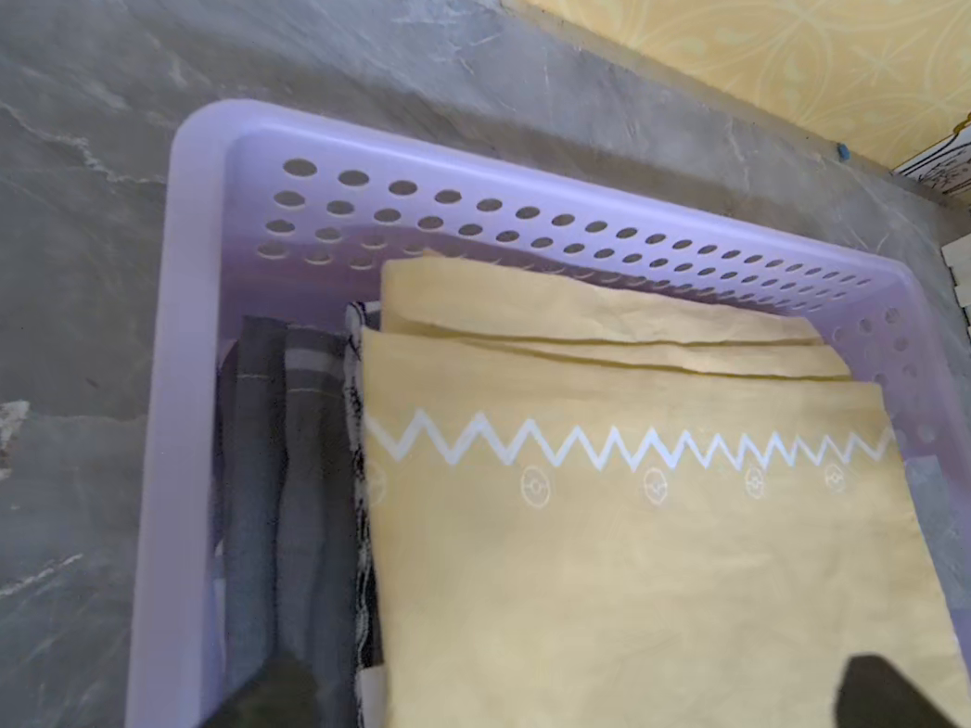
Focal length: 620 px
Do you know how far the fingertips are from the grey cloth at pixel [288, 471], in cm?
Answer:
12.4
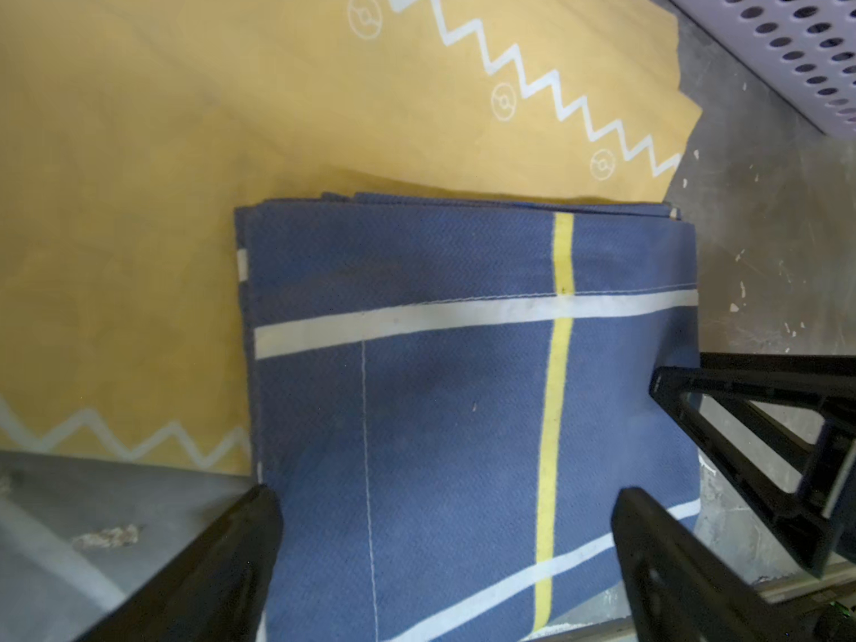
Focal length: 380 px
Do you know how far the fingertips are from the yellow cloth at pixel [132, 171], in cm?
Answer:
11.2
